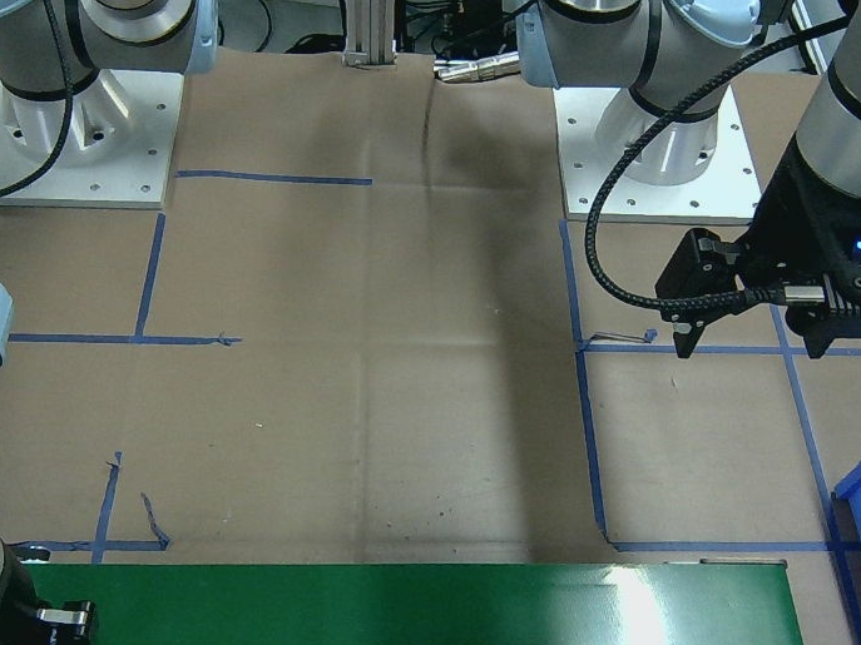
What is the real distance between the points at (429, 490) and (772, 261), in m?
0.464
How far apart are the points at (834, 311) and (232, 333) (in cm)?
69.2
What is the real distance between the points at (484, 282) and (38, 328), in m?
0.504
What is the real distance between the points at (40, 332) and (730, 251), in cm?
75.1
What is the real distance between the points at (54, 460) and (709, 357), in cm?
71.5
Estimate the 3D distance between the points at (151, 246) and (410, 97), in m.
0.394
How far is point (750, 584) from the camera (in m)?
0.780
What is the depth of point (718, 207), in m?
1.090
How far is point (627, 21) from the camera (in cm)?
92.0
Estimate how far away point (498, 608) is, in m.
0.763
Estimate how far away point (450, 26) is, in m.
2.273
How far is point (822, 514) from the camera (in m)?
0.897
